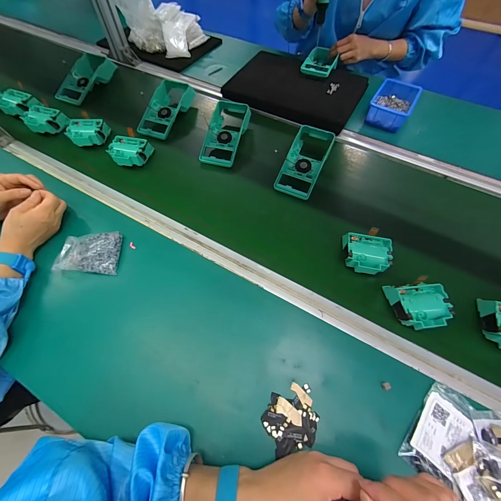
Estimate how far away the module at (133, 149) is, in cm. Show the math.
Endpoints: (107, 149), (152, 154)
Physical size ≈ 10.2 cm
Apparent size = sqrt((152 - 107)^2 + (154 - 149)^2) = 45 px
Focal length ≈ 260 px
Distance = focal length * physical size / apparent size = 260 * 10.2 / 45 = 58.9 cm
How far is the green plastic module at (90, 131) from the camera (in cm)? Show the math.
Endpoints: (64, 132), (110, 132)
Physical size ≈ 11.0 cm
Apparent size = 110 - 64 = 46 px
Distance = focal length * physical size / apparent size = 260 * 11.0 / 46 = 62.2 cm
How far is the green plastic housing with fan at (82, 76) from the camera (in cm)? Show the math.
Endpoints: (103, 56), (72, 104)
Physical size ≈ 16.2 cm
Apparent size = sqrt((103 - 72)^2 + (104 - 56)^2) = 57 px
Distance = focal length * physical size / apparent size = 260 * 16.2 / 57 = 73.9 cm
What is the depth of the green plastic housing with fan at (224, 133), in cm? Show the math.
Endpoints: (235, 102), (215, 165)
Physical size ≈ 16.1 cm
Apparent size = sqrt((235 - 215)^2 + (165 - 102)^2) = 66 px
Distance = focal length * physical size / apparent size = 260 * 16.1 / 66 = 63.4 cm
